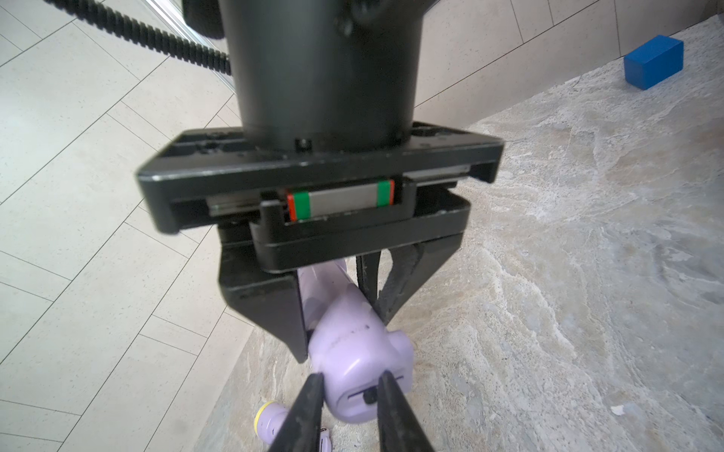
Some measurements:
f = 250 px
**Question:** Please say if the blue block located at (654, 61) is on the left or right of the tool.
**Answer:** right

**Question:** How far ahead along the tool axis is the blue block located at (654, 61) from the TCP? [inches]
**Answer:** 9.3 in

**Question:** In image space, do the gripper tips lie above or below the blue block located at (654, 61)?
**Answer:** below

